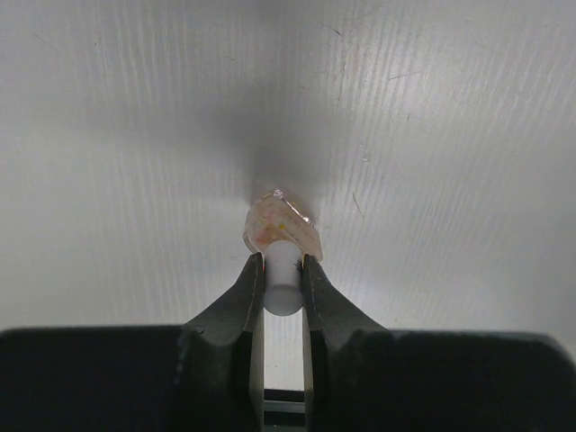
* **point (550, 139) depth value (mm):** 163
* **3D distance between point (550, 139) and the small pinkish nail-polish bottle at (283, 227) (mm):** 132
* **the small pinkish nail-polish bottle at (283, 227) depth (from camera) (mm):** 159
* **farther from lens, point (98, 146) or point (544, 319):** point (544, 319)
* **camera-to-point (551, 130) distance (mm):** 161
